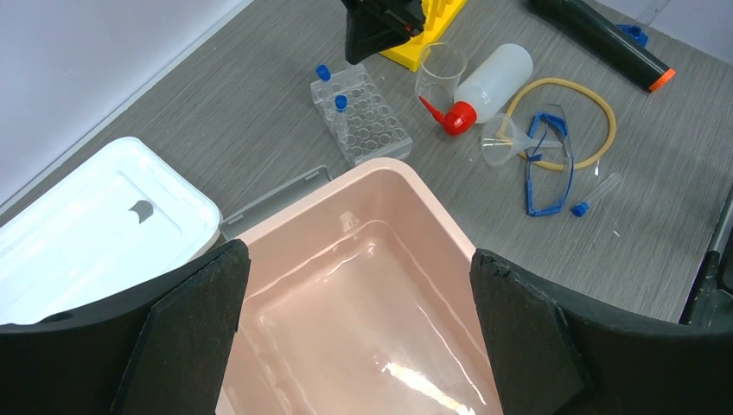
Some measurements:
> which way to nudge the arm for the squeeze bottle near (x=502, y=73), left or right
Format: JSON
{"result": "right"}
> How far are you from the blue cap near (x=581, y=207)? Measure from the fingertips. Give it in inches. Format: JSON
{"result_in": 15.6}
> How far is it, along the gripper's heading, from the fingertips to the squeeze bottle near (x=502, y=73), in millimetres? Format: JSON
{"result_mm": 347}
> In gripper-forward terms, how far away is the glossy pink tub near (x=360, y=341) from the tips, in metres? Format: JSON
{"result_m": 0.064}
